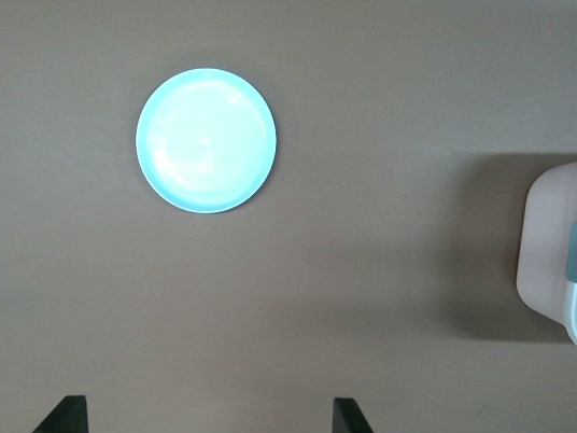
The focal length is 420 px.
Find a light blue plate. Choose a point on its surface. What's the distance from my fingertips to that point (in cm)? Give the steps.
Where the fingertips would meet: pixel (209, 420), depth ≈ 16.4 cm
Light blue plate: pixel (205, 128), depth ≈ 55.5 cm
Ahead = object depth − fingertip depth = 55.5 − 16.4 = 39.1 cm
Right of the fingertips ≈ -3.1 cm
Down from the fingertips ≈ -24.1 cm
Distance = √(ahead² + right² + down²) = √(39.1² + (-3.1)² + (-24.1)²) = 46.0 cm
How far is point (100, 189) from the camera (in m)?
0.582
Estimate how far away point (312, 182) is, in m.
0.566
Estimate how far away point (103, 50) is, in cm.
55.4
